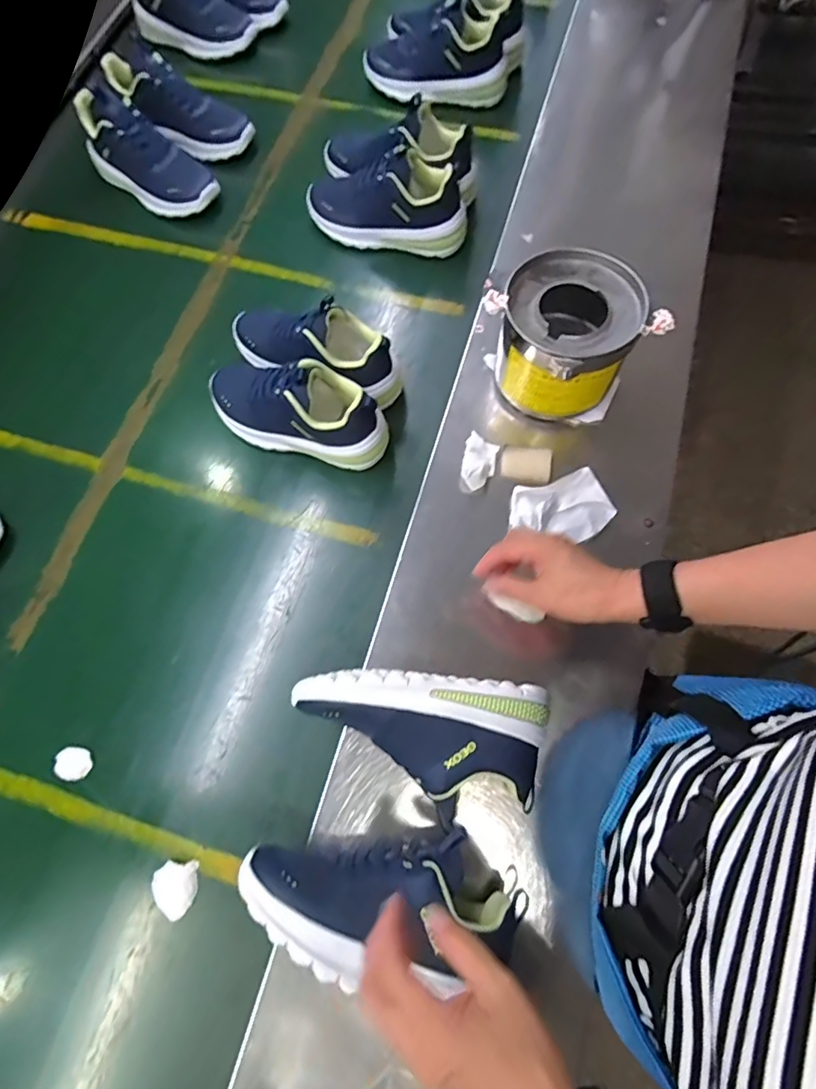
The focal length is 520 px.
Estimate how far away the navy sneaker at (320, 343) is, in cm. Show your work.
Edge pixels: (231, 324), (401, 381)
Actual size across the view ≈ 21.6 cm
Size in the image = √((401 − 231)² + (381 − 324)²) = 179 px
Depth = focal length × actual size ÷ size in the image = 520 × 21.6 ÷ 179 = 62.7 cm
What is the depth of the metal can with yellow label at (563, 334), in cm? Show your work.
Edge pixels: (569, 248), (569, 420)
Actual size across the view ≈ 19.3 cm
Size in the image = 420 − 248 = 172 px
Depth = focal length × actual size ÷ size in the image = 520 × 19.3 ÷ 172 = 58.3 cm
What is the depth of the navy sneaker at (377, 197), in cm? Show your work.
Edge pixels: (306, 193), (467, 212)
Actual size across the view ≈ 21.7 cm
Size in the image = √((467 − 306)² + (212 − 193)²) = 162 px
Depth = focal length × actual size ÷ size in the image = 520 × 21.7 ÷ 162 = 69.7 cm
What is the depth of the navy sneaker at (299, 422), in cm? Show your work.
Edge pixels: (209, 384), (388, 430)
Actual size across the view ≈ 21.0 cm
Size in the image = √((388 − 209)² + (430 − 384)²) = 185 px
Depth = focal length × actual size ÷ size in the image = 520 × 21.0 ÷ 185 = 59.0 cm
